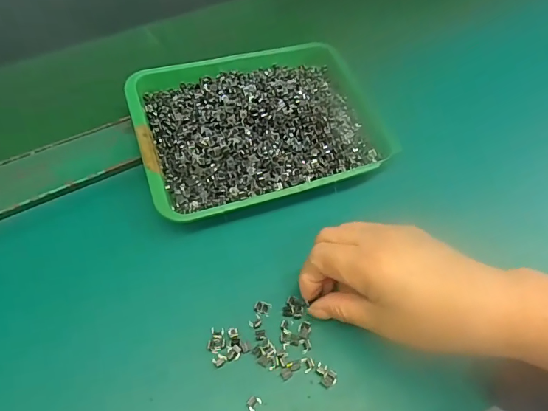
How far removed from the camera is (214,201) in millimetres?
335

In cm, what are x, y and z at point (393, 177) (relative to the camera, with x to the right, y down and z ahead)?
(18.8, -4.4, 65.9)

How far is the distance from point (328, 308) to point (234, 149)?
0.503 feet

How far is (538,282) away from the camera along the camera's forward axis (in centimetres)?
23.8

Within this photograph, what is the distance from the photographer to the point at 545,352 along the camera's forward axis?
0.721 ft

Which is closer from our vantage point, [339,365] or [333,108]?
[339,365]

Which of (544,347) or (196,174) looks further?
(196,174)

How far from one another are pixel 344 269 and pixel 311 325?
65 millimetres

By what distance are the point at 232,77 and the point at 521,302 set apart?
0.301 metres

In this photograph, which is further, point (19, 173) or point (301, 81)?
point (301, 81)

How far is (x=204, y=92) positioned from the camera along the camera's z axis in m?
0.387

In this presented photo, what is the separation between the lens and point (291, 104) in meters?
0.380

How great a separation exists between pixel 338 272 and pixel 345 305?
1.15 inches

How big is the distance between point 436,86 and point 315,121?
0.321 metres

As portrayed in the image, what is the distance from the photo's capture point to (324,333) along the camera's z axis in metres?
0.292

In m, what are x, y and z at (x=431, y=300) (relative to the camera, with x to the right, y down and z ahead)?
(0.086, 0.052, 0.230)

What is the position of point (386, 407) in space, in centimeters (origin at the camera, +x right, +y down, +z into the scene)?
(7.2, 13.0, 26.9)

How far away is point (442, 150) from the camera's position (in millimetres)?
618

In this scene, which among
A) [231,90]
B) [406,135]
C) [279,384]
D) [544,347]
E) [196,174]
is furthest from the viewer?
[406,135]

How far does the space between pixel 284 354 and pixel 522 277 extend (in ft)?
0.502

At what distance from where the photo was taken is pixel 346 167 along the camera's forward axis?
0.363 metres

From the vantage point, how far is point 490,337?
0.734 feet

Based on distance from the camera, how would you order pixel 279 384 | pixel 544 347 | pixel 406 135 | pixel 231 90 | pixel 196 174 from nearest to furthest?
pixel 544 347 < pixel 279 384 < pixel 196 174 < pixel 231 90 < pixel 406 135
